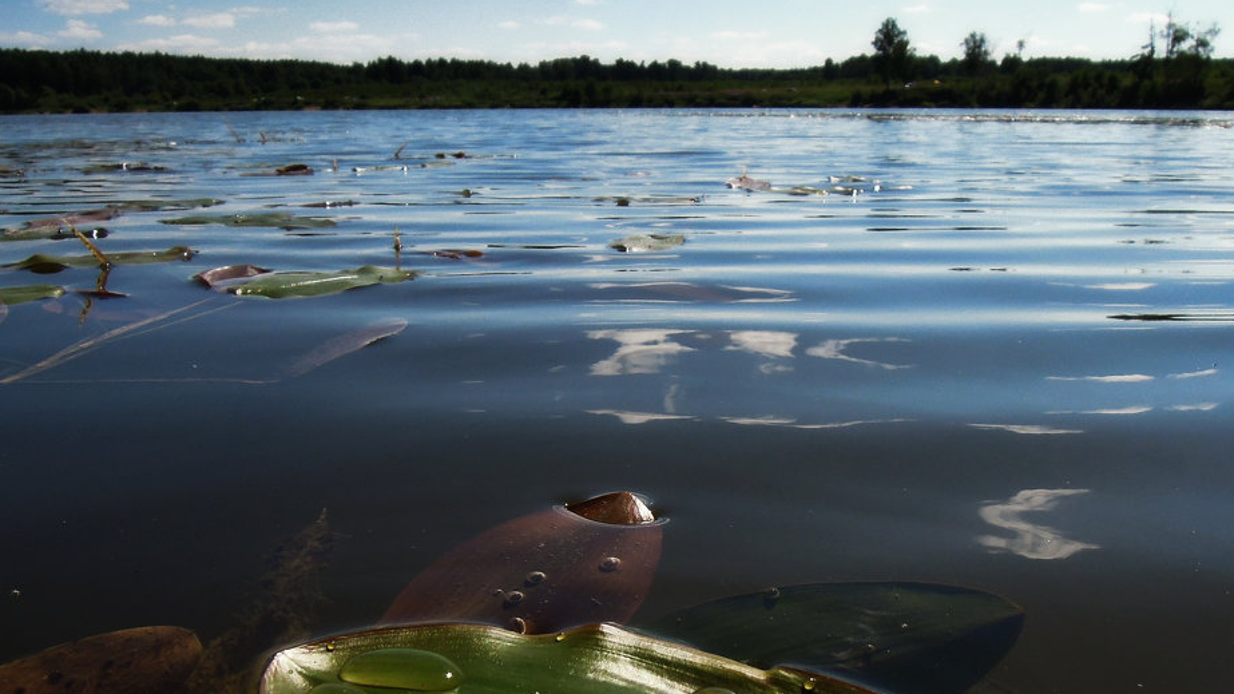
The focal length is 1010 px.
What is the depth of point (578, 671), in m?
0.113
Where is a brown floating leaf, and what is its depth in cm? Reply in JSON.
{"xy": [543, 568], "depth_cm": 14.5}
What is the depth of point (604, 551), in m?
0.149
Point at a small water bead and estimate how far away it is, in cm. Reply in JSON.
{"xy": [403, 670], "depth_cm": 11.6}
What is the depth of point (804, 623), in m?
0.131
